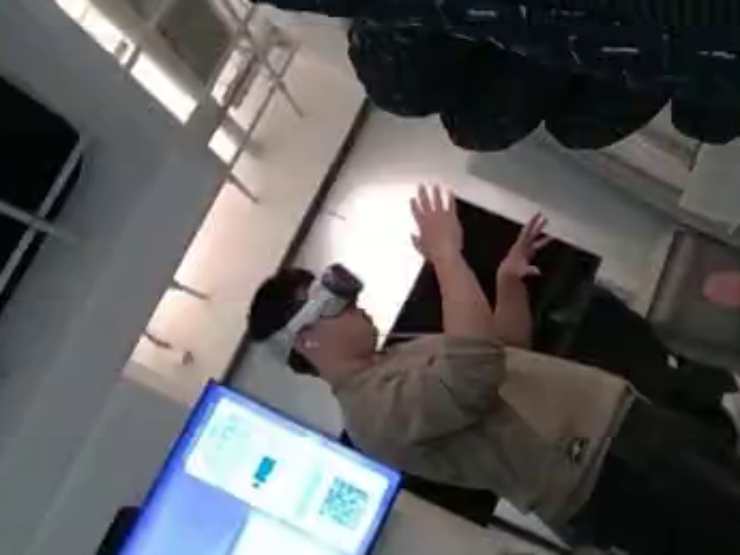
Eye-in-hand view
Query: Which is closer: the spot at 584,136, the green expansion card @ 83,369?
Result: The camera can't see the green expansion card from here.
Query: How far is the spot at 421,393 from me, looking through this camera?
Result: Around 1.35 m.
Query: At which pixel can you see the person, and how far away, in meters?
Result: 513,412, 1.37 m
